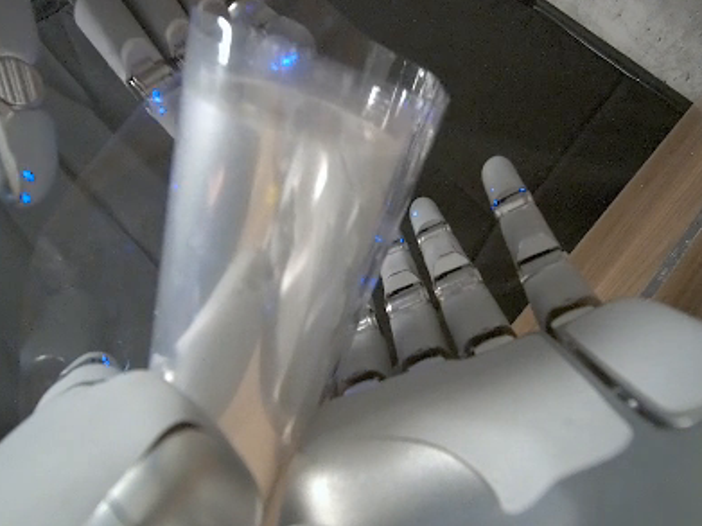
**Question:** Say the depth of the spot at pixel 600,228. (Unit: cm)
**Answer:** 52.4 cm

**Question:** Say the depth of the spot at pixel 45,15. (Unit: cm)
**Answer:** 66.5 cm

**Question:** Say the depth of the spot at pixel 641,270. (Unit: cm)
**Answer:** 31.5 cm

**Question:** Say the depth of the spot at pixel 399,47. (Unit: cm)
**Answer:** 69.1 cm

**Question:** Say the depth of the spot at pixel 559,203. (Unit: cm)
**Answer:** 60.7 cm

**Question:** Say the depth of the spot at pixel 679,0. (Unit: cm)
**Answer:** 63.0 cm

